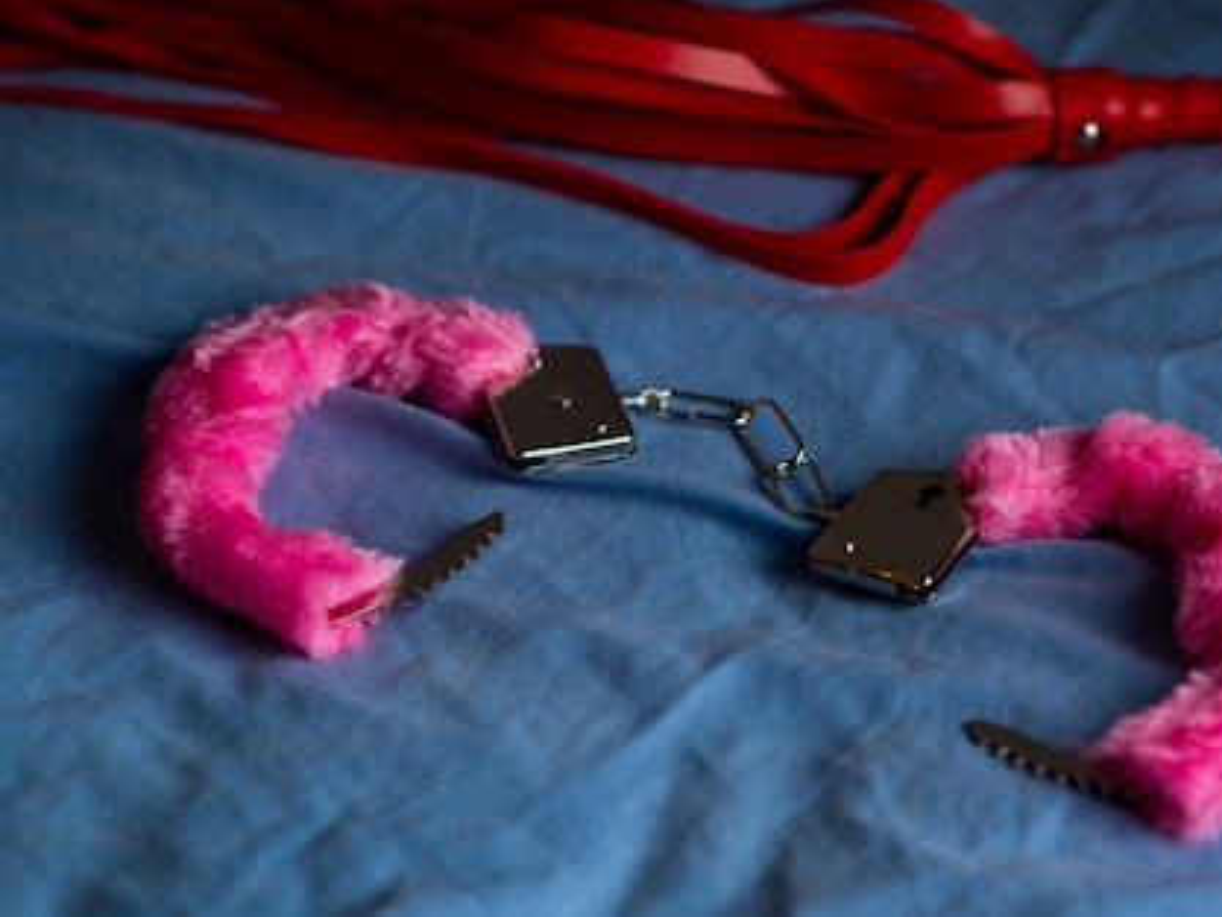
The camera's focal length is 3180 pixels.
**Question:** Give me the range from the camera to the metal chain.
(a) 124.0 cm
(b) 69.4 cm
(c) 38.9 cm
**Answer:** (b)

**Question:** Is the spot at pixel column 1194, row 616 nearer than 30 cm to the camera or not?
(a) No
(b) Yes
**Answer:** (a)

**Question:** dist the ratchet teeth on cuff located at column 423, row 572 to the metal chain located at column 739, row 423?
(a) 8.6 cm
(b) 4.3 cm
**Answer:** (a)

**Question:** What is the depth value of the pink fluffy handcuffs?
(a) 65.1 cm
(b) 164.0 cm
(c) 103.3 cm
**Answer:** (a)

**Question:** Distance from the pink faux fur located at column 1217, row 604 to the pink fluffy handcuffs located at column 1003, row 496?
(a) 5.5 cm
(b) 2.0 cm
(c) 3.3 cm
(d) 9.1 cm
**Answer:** (a)

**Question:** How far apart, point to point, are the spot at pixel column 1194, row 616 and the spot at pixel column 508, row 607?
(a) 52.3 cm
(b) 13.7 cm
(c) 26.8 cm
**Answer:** (b)

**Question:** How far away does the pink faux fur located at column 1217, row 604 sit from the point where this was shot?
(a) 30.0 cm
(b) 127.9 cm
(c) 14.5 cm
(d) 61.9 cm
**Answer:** (d)

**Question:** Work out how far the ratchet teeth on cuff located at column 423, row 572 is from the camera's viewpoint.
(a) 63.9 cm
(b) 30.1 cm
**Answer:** (a)

